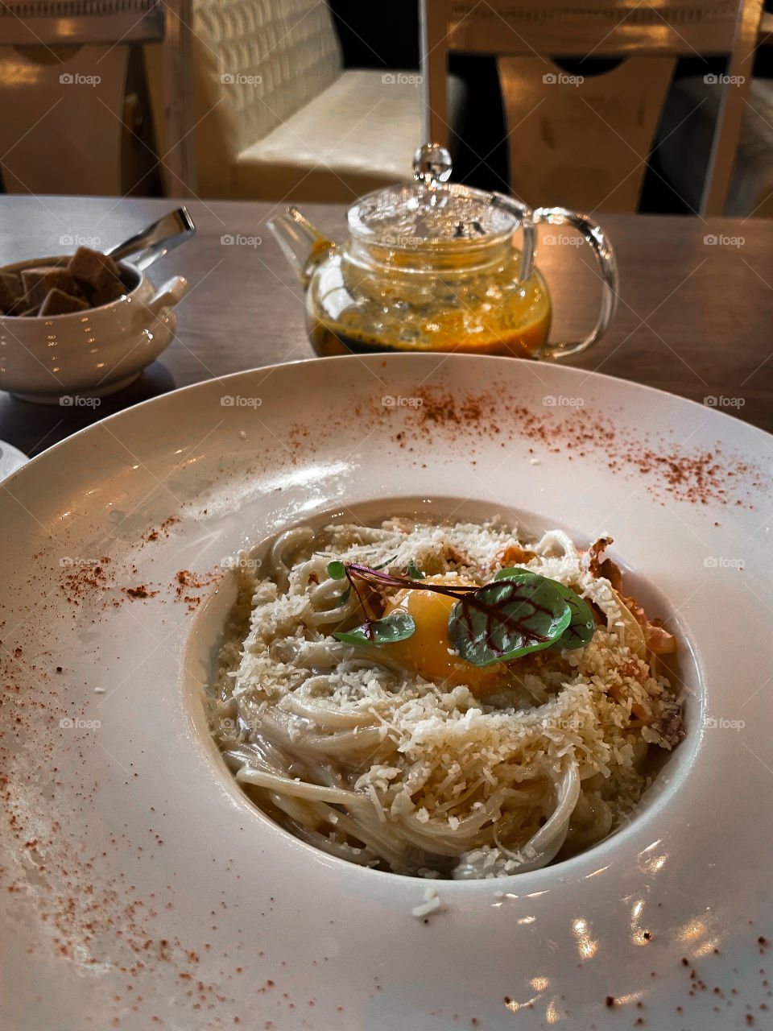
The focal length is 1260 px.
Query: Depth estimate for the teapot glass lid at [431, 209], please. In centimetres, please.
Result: 69.1 centimetres.
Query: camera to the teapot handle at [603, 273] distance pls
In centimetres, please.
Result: 70.5 centimetres.
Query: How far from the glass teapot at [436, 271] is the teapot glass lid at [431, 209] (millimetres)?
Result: 43 millimetres.
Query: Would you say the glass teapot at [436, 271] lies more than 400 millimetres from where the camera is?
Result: Yes.
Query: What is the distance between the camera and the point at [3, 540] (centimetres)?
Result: 56.0 centimetres.
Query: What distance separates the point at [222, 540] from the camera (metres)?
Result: 0.604 metres.
